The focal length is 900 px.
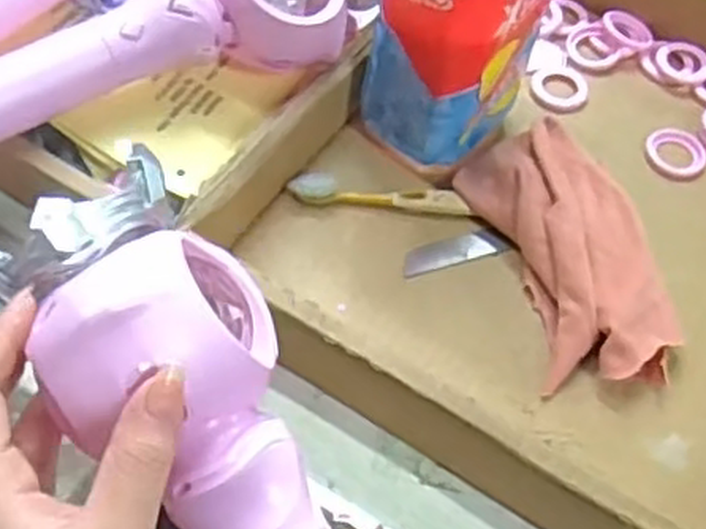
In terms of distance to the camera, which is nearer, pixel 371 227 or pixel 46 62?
pixel 46 62

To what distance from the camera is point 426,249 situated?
51.7 centimetres

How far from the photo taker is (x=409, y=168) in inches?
21.66

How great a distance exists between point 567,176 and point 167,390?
0.319 metres

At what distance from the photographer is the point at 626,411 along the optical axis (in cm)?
47.1

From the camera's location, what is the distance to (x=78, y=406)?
294 millimetres

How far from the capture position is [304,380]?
1.517ft

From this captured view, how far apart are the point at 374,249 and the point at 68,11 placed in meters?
0.221

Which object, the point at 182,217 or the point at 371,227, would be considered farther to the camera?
the point at 371,227

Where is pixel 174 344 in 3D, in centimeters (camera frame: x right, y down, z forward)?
(-6.2, 2.8, 31.0)

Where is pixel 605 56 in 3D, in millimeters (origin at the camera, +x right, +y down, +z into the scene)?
(171, -141, 619)

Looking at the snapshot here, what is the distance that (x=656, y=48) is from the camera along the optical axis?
622mm

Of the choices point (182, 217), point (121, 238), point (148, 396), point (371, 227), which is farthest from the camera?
point (371, 227)

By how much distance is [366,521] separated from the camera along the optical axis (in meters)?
0.425

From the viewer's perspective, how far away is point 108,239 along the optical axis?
32.1cm

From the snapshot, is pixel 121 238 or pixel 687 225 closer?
pixel 121 238

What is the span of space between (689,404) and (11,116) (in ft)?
1.239

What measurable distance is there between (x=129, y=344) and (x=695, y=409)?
31.7cm

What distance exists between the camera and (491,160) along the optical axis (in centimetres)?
52.5

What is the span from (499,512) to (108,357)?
0.232 metres

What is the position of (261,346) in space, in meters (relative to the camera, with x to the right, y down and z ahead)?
(-0.034, 0.031, 0.335)

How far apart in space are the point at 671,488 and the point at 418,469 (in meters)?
0.128

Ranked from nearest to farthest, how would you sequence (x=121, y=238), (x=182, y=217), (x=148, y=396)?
(x=148, y=396), (x=121, y=238), (x=182, y=217)
